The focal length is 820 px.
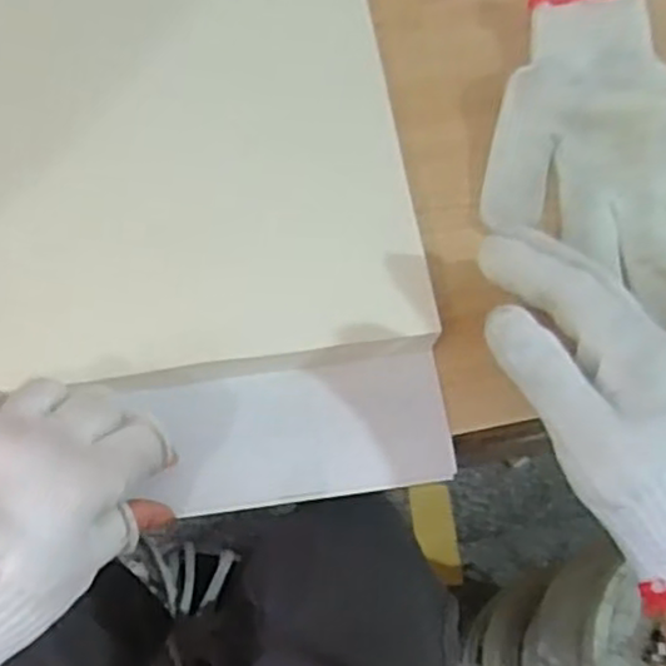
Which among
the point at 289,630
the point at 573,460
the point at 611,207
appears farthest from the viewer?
the point at 289,630

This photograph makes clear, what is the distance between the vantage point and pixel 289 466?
1.307 feet

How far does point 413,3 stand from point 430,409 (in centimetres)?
23.9

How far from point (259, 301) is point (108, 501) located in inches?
5.52

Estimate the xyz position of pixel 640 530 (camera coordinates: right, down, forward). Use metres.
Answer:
(0.125, 0.084, 0.351)

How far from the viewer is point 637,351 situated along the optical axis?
36.0cm

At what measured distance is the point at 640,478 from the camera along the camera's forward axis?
35.1 cm

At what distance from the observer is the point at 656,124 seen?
0.47 m

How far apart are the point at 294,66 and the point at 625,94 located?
168 millimetres

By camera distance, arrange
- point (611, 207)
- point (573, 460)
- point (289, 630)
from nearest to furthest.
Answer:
point (573, 460) < point (611, 207) < point (289, 630)

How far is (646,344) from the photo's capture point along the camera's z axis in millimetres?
361

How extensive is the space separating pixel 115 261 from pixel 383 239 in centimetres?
13.4

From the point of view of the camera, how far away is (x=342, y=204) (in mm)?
439

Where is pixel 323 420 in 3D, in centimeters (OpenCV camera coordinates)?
(-0.6, 4.5, 40.7)

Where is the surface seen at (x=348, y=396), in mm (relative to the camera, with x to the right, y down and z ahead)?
(6, 34, 413)

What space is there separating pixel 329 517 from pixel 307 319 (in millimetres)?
179

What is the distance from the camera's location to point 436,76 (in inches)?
19.72

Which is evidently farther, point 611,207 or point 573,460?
point 611,207

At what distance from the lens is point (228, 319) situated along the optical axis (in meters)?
0.41

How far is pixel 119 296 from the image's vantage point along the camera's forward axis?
41.2 centimetres

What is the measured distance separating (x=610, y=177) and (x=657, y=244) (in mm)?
42

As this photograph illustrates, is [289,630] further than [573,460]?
Yes
